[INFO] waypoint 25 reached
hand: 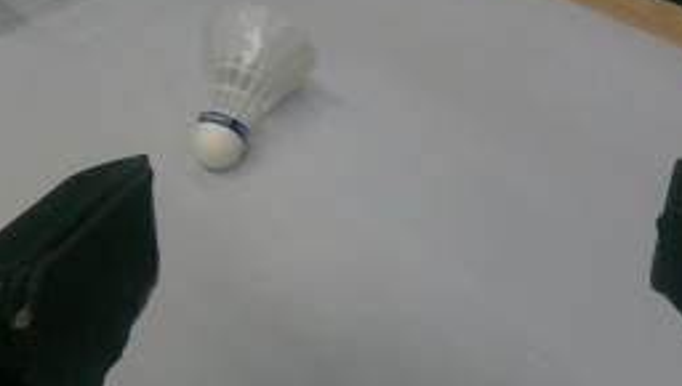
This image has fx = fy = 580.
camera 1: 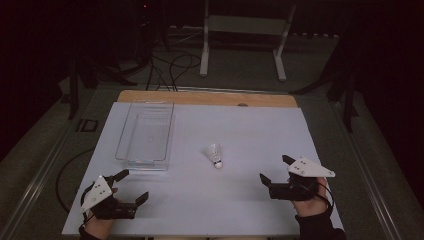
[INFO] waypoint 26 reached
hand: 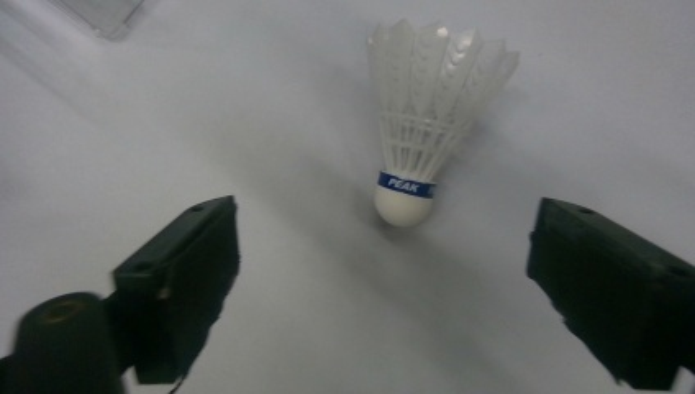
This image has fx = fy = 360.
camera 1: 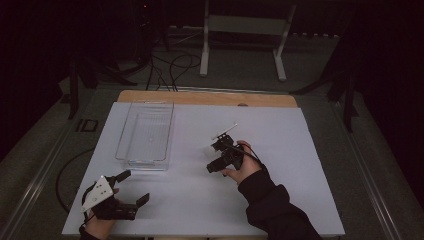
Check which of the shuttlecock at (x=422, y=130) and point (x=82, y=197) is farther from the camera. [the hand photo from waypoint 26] Point (x=82, y=197).
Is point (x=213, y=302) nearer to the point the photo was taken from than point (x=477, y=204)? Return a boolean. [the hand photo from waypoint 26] true
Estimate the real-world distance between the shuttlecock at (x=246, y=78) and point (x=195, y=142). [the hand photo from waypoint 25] ~4.0 cm
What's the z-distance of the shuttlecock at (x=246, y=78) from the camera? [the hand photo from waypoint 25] 28.3 cm or so.
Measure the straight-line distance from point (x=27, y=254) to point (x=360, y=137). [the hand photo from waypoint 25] 25.8 cm
